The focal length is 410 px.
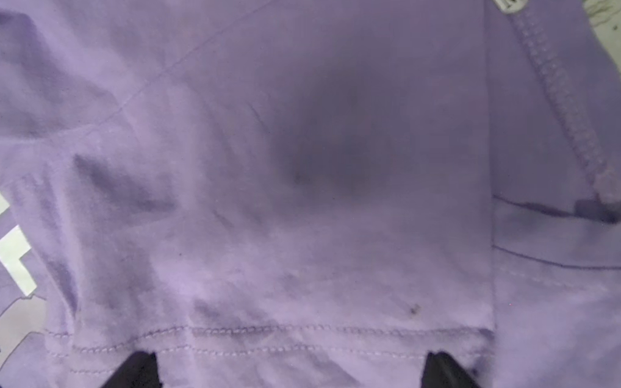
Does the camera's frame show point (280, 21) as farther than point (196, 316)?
No

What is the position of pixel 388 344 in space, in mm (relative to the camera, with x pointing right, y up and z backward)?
(27, -48, -152)

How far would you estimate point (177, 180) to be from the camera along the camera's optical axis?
0.150m

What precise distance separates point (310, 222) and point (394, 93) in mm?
51

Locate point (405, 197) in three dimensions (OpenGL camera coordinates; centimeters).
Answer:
(3.2, -0.1, -14.3)

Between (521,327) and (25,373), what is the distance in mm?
189

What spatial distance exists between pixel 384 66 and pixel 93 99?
0.350 ft

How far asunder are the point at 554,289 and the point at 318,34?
0.111 m

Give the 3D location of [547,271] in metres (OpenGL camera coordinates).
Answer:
(0.077, -0.023, -0.142)

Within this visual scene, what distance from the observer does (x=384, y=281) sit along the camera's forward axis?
149mm

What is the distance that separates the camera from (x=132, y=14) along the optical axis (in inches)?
5.54

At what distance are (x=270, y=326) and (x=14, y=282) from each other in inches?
4.13

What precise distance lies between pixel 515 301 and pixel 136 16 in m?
0.161

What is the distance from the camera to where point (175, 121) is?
146mm

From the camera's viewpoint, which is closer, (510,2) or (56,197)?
(510,2)

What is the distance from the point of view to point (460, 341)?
14.9 centimetres

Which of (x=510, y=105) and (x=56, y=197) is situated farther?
(x=56, y=197)

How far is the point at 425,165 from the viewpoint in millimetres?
141

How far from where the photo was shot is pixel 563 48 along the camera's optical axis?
0.427 feet

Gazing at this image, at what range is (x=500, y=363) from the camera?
14.9cm

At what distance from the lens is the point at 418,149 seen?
14.0 centimetres
